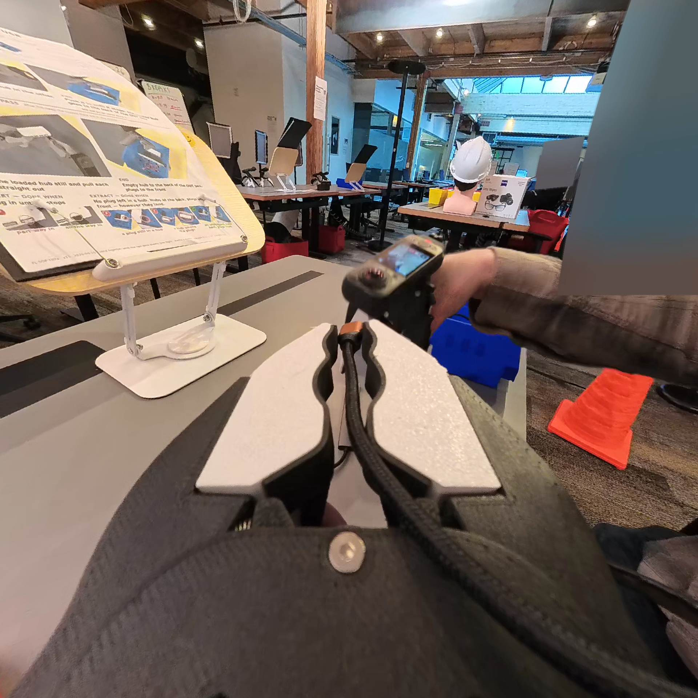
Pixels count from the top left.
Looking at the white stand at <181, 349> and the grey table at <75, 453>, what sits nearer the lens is the grey table.
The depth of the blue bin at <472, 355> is 46.0cm.
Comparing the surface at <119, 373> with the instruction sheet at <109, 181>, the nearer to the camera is the instruction sheet at <109, 181>.
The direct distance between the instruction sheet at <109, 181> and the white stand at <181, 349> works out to 24.1cm.
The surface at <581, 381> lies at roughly 175.1cm from the camera.
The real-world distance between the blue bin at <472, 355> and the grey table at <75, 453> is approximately 52.3cm.
